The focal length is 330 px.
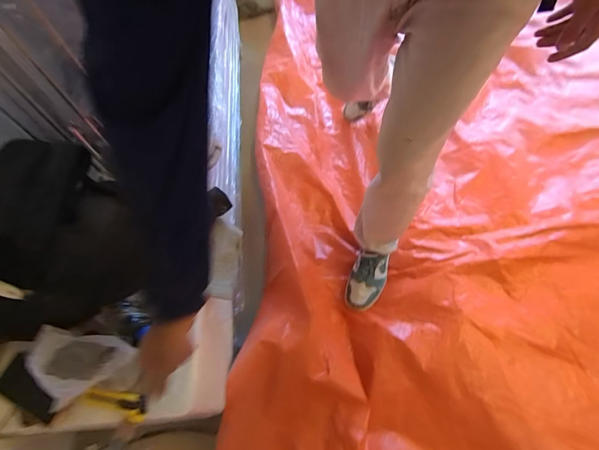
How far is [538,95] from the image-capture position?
1350mm

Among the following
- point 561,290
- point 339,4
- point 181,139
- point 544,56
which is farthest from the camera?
point 544,56

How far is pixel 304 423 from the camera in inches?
32.70

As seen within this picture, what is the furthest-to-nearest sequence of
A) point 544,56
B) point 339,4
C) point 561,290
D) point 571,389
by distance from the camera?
point 544,56 > point 561,290 > point 571,389 > point 339,4

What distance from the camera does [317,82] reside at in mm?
1475

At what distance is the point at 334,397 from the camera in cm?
85.9

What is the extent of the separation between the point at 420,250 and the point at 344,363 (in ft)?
1.397

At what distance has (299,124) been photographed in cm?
129.7

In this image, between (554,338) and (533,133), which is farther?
(533,133)

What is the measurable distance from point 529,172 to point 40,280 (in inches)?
55.84

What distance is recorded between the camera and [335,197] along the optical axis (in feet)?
3.810

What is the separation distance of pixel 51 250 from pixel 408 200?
668 millimetres

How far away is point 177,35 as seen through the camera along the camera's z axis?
9.99 inches

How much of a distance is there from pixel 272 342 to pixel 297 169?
1.990 ft

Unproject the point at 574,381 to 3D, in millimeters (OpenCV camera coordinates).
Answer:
(712, 406, 849)

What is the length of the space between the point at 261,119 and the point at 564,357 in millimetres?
1196

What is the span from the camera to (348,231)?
3.754ft

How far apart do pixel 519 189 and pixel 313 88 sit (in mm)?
881

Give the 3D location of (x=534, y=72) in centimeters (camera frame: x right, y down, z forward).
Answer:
(102.0, -66.4, 142.6)

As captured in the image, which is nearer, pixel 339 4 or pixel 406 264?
pixel 339 4

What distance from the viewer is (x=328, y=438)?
2.680 ft

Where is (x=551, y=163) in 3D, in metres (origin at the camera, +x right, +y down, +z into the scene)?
(0.916, -0.225, 1.194)

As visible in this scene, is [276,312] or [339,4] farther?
[276,312]
